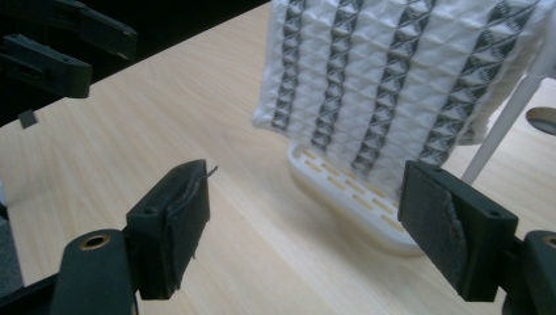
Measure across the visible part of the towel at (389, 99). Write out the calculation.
True span ≈ 15.0 cm
Endpoints: (260, 99), (504, 99)
Span in the image = 504 - 260 = 244 px
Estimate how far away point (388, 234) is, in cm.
22.8
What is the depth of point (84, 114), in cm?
42.5
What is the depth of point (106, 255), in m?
0.061
